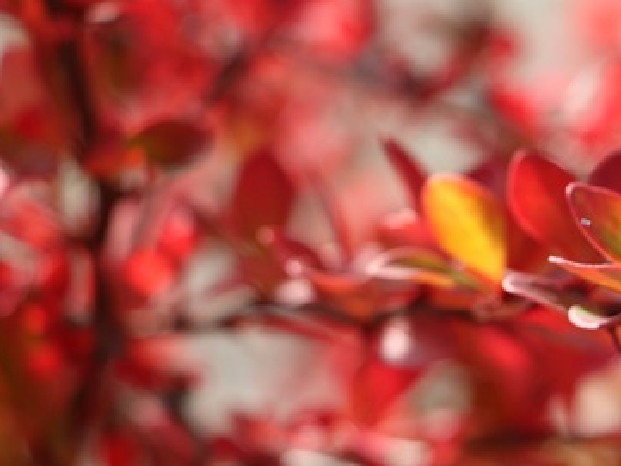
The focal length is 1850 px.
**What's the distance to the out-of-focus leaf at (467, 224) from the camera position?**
303 mm

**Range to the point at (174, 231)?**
375 mm

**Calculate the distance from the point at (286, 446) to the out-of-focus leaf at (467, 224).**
105 mm

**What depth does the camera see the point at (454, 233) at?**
303 mm

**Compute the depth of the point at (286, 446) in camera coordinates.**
389 mm

